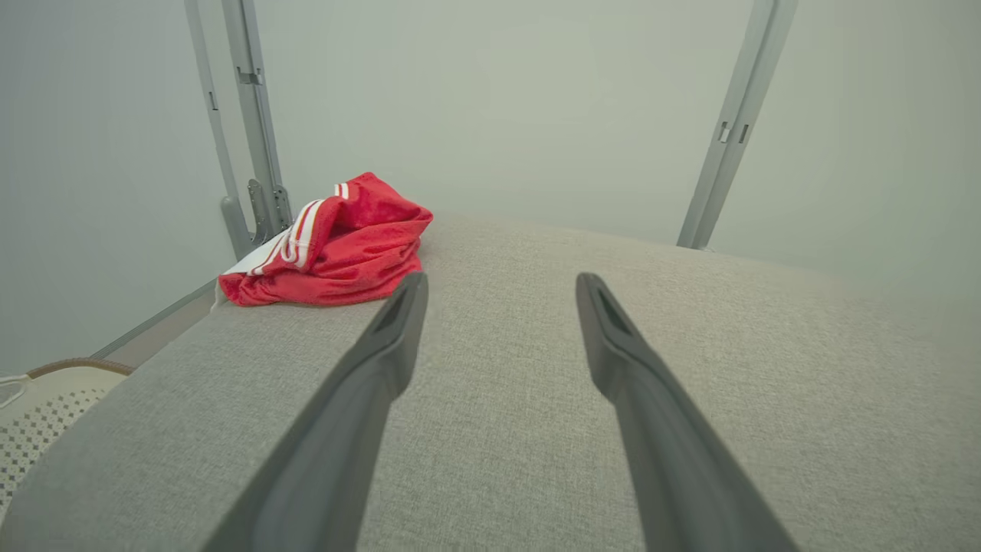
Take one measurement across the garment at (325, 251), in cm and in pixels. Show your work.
Physical size ≈ 9.7 cm
Edge pixels: (297, 217), (366, 301)
Size in pixels = √((366 − 297)² + (301 − 217)²) = 109 px
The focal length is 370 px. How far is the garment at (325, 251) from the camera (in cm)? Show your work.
Distance = focal length × physical size ÷ size in pixels = 370 × 9.7 ÷ 109 = 32.9 cm
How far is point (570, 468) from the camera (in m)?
0.221
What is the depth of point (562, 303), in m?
0.352
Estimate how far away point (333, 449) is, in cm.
5.9
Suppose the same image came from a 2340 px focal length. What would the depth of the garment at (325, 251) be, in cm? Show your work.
Distance = focal length × physical size ÷ size in pixels = 2340 × 9.7 ÷ 109 = 208.2 cm
